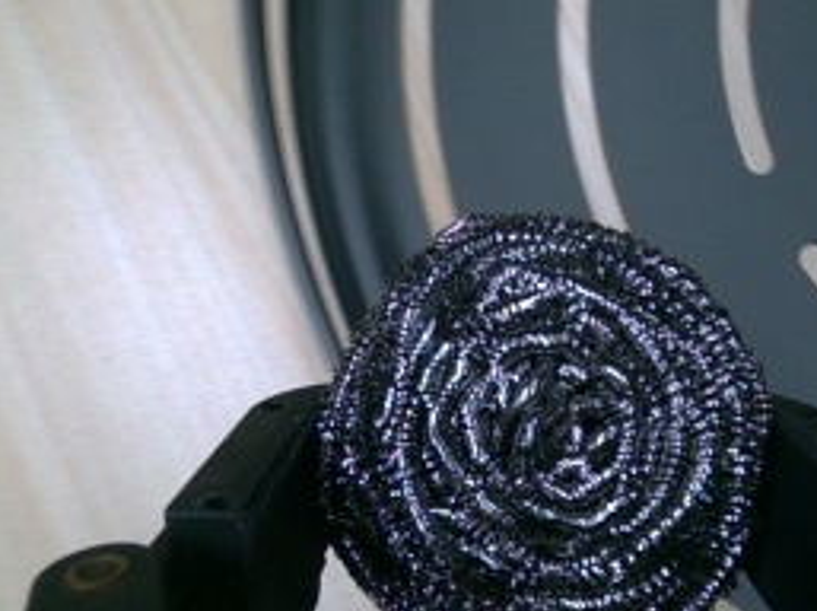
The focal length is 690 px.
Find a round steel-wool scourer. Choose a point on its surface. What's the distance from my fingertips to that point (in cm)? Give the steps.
Where the fingertips would meet: pixel (517, 434), depth: about 11.2 cm
Round steel-wool scourer: pixel (545, 421), depth: about 7.6 cm
Ahead = object depth - fingertip depth = 7.6 - 11.2 = -3.6 cm
Right of the fingertips: about 0.0 cm
Down from the fingertips: about -0.4 cm
Total distance = sqrt(ahead^2 + right^2 + down^2) = sqrt((-3.6)^2 + 0.0^2 + (-0.4)^2) = 3.6 cm
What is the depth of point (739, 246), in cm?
17.0
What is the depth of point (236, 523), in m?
0.066
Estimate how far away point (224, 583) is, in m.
0.067
